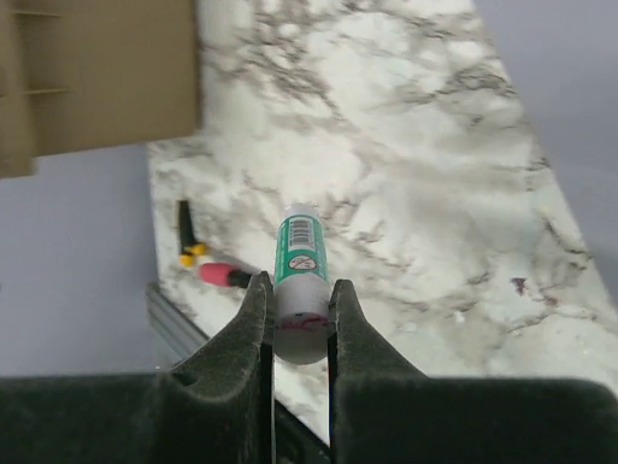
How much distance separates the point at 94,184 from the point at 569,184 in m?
0.59

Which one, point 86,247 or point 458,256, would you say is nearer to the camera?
point 458,256

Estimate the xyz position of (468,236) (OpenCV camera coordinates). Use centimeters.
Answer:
(8.7, 0.3, 25.4)

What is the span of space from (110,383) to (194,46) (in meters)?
0.46

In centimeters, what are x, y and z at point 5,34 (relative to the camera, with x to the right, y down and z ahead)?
(-20.9, -13.6, 33.1)

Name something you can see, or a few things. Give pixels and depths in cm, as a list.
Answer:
- glue stick (301, 256): 16.4 cm

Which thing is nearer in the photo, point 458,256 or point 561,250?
point 561,250

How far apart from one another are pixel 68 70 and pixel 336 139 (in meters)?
0.22

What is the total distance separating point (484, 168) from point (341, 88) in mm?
117

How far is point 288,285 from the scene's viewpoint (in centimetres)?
14.8

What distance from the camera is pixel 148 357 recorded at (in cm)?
77.1

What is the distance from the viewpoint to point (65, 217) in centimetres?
63.1

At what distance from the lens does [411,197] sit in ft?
0.92

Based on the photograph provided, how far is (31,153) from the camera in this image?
0.37 m

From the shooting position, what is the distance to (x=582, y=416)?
1.22 inches

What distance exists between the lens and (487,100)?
0.750ft

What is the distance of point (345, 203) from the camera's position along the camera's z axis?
33.0cm

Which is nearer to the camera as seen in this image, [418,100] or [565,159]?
[565,159]
